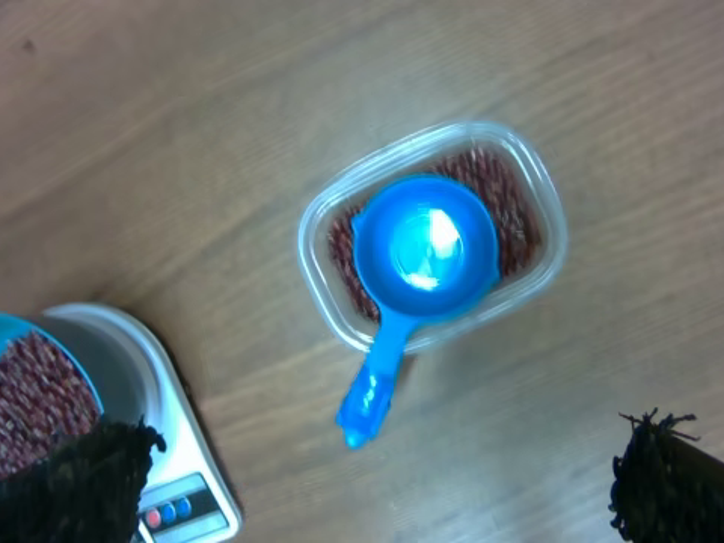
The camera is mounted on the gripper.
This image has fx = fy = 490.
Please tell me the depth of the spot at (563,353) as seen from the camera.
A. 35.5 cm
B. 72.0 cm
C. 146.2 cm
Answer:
A
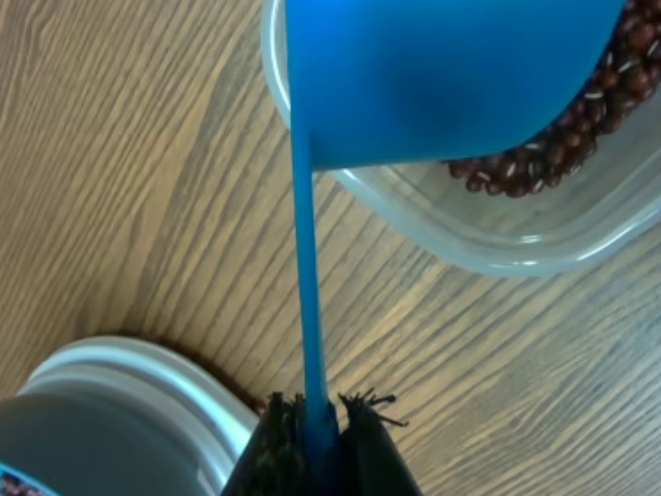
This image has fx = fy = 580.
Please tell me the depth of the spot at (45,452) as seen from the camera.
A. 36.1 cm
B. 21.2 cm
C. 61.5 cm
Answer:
B
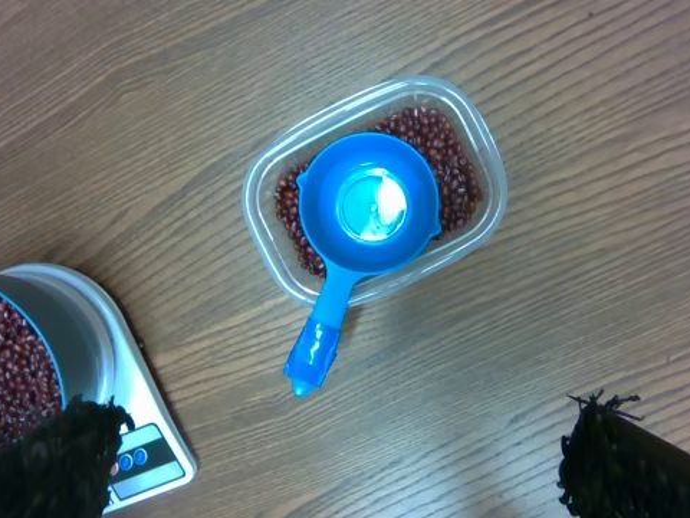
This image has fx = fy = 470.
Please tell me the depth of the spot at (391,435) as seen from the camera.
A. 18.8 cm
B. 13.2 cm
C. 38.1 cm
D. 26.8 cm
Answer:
C
